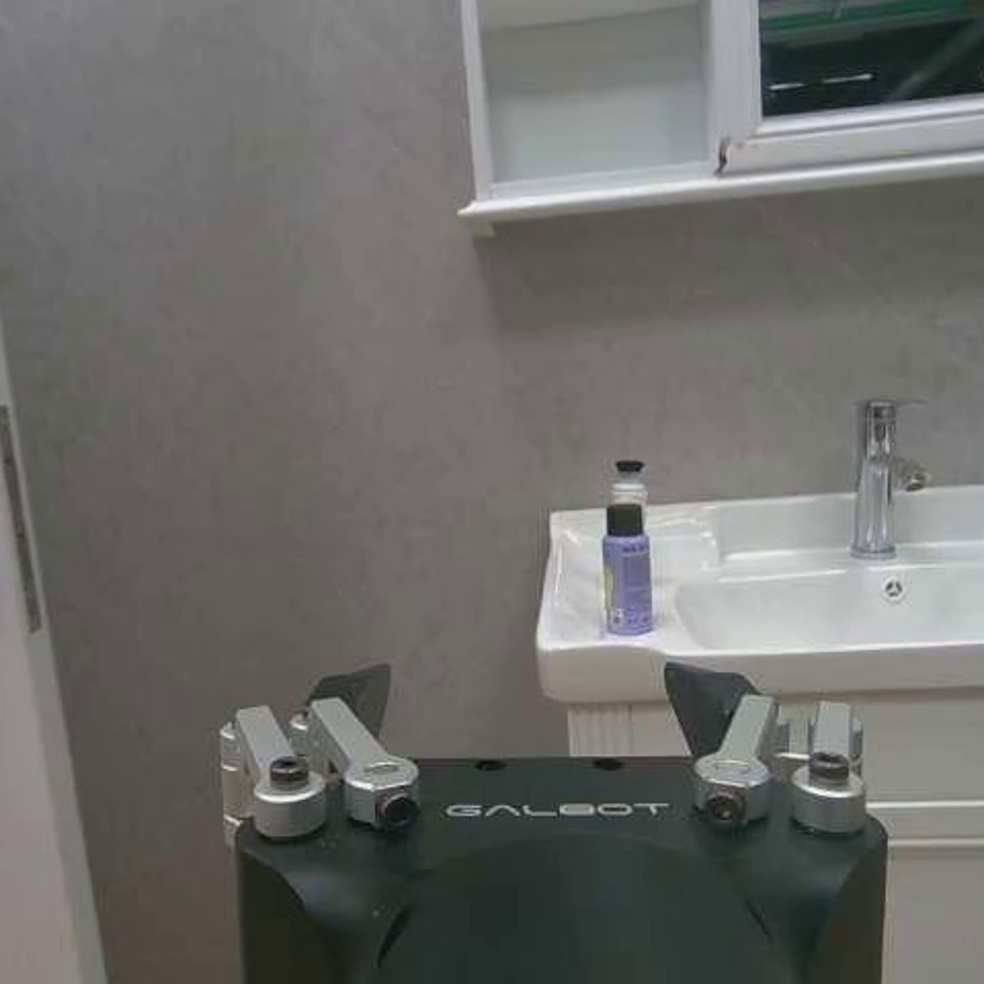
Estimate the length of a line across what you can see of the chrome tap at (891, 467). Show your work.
True size ≈ 18.8 cm
Edges: (887, 559), (894, 399)
Apparent size = √((894 − 887)² + (559 − 399)²) = 160 px
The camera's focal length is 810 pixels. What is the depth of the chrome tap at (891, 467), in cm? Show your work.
Depth = focal length × true size ÷ apparent size = 810 × 18.8 ÷ 160 = 95.2 cm
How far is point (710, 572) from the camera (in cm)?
95.0
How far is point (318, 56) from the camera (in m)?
0.976
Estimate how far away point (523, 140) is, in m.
0.964
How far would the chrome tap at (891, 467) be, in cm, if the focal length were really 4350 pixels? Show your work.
Depth = focal length × true size ÷ apparent size = 4350 × 18.8 ÷ 160 = 511.1 cm
